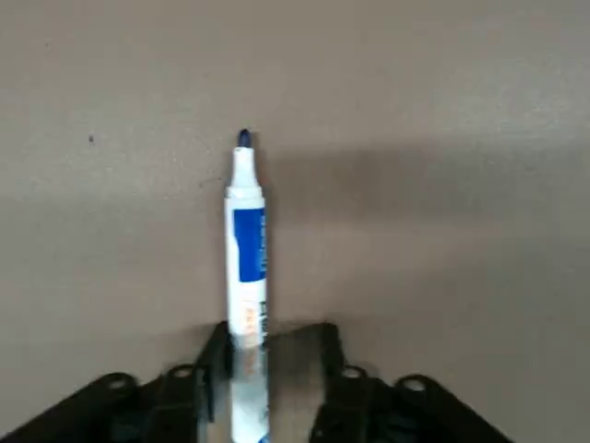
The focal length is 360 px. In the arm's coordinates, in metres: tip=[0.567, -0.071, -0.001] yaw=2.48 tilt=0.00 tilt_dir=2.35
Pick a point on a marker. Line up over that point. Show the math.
Marker: pixel (244, 200)
Where the gripper would land: (277, 342)
Error right in the picture: about -0.010 m
Error up in the picture: about 0.063 m
Picture right, in the arm's axes = (cos(yaw), sin(yaw)) = (cos(2.48), sin(2.48)) = (-0.789, 0.614)
Picture up, in the arm's axes = (-sin(yaw), cos(yaw)) = (-0.614, -0.789)
Move = error right * picture right + error up * picture up = -0.010 * (-0.789, 0.614) + 0.063 * (-0.614, -0.789) = (-0.031, -0.056) m
Goal = tip + move = (0.567, -0.071) + (-0.031, -0.056) = (0.536, -0.127) m
Length of the move = sqrt((-0.031)^2 + (-0.056)^2) = 0.064 m
Lined up already (within 0.02 m)? 0.064 >= 0.02, so no
